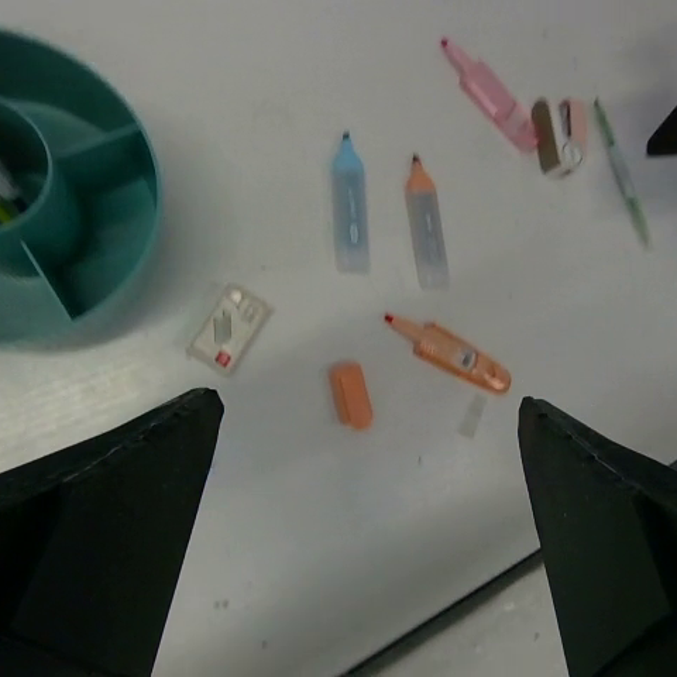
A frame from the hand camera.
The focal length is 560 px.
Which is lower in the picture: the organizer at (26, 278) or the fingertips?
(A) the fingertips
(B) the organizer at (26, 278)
A
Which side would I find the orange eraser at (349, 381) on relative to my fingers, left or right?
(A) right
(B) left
B
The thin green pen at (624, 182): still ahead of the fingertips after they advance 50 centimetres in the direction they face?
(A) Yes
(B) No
B
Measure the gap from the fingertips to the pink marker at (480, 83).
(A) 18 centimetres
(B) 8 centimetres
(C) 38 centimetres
C
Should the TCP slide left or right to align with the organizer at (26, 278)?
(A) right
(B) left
B
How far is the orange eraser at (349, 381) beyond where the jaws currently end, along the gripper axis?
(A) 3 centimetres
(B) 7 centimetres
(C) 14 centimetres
C
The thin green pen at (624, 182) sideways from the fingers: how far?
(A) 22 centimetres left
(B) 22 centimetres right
B
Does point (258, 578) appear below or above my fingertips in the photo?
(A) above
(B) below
B
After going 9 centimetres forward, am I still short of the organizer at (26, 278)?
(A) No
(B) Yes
B
